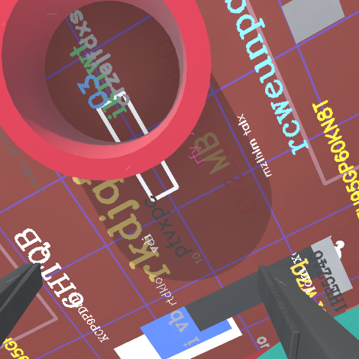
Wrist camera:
how much distance between gripper fingers and the roll of tape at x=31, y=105
In cm, please. About 9.6 cm.
